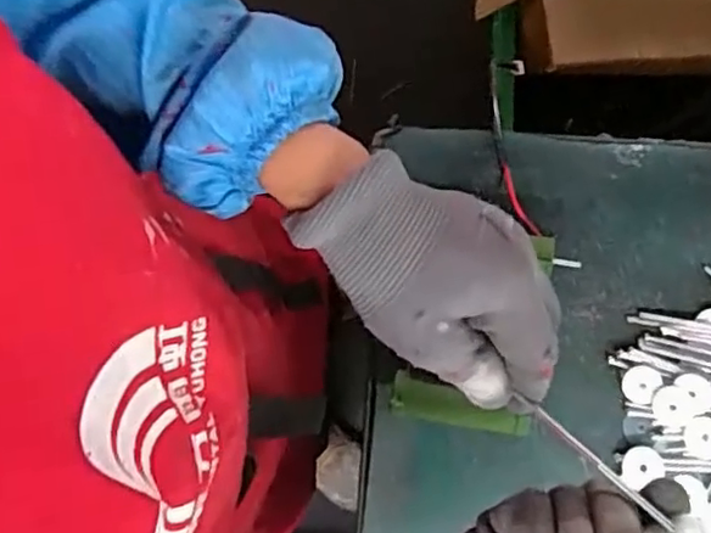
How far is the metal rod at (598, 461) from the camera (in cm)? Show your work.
Endpoints: (515, 394), (674, 531)
True size ≈ 9.2 cm
Size in the image = √((674 - 515)² + (531 - 394)²) = 210 px
Focal length ≈ 720 px
Depth = focal length × true size / size in the image = 720 × 9.2 / 210 = 31.5 cm
